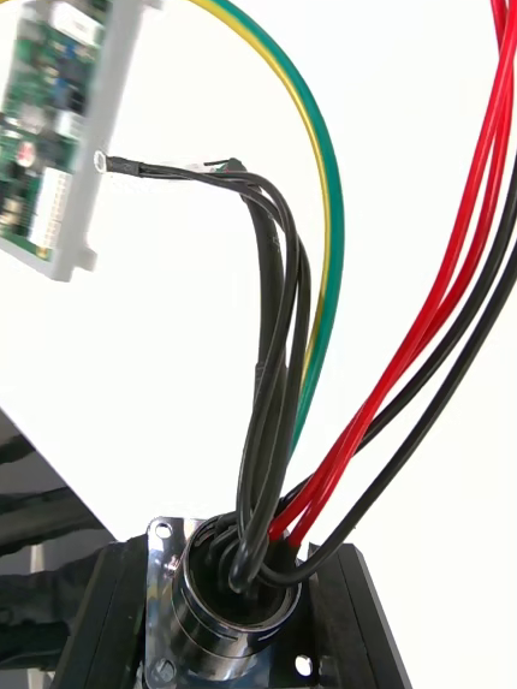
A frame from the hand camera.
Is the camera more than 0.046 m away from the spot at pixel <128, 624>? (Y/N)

Y.

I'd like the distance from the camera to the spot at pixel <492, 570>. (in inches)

10.9

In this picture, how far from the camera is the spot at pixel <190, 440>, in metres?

0.423

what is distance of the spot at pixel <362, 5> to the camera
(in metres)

0.345

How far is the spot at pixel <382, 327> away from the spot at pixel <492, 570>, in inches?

6.3

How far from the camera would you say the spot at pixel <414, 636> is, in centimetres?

30.0

